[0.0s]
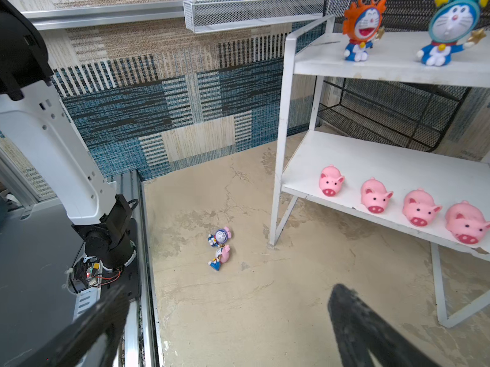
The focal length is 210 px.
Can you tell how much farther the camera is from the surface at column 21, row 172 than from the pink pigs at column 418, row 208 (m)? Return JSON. {"estimate_m": 0.252}
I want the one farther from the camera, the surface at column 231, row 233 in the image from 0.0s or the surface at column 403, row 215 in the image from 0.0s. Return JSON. {"estimate": "surface at column 231, row 233 in the image from 0.0s"}
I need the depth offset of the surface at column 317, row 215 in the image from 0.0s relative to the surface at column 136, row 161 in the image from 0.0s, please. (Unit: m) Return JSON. {"estimate_m": -0.147}
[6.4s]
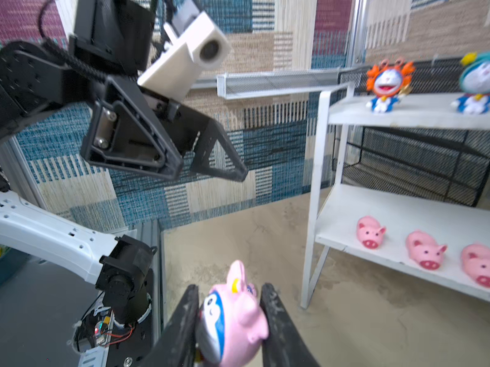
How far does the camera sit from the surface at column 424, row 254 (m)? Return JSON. {"estimate_m": 0.267}
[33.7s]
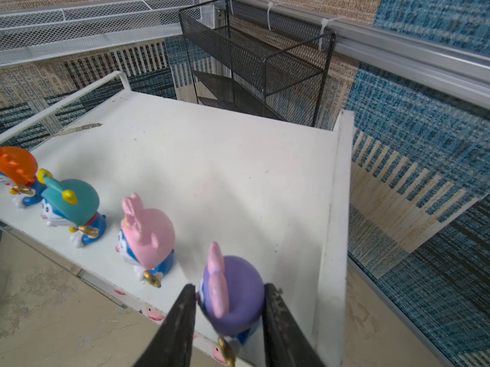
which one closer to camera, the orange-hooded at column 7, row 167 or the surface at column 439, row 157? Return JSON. {"estimate": "orange-hooded at column 7, row 167"}
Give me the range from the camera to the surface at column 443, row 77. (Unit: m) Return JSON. {"estimate_m": 0.225}
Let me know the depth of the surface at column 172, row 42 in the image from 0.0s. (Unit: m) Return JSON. {"estimate_m": 0.530}
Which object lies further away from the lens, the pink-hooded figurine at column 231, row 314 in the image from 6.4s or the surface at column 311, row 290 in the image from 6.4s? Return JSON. {"estimate": "surface at column 311, row 290 in the image from 6.4s"}
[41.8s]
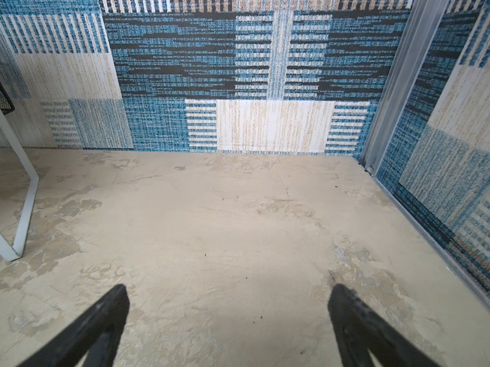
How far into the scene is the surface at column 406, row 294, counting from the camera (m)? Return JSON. {"estimate_m": 0.232}
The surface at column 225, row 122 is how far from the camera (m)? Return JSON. {"estimate_m": 0.471}
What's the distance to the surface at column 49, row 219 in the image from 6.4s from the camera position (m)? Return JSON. {"estimate_m": 0.304}
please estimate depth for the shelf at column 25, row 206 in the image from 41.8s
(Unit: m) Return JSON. {"estimate_m": 0.296}
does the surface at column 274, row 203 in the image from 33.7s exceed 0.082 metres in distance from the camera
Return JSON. {"estimate": true}
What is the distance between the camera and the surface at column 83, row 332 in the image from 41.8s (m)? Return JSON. {"estimate_m": 0.064}
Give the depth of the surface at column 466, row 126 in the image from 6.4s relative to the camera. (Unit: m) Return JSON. {"estimate_m": 0.205}
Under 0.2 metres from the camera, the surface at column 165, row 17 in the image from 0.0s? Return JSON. {"estimate": false}
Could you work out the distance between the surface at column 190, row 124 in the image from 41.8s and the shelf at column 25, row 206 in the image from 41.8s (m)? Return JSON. {"estimate_m": 0.321}
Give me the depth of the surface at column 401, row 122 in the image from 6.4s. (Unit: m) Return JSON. {"estimate_m": 0.227}
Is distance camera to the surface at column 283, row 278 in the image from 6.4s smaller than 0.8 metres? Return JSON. {"estimate": true}
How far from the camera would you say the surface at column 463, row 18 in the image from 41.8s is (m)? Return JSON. {"estimate_m": 0.315}
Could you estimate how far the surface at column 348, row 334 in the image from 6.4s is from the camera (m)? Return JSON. {"estimate_m": 0.367}
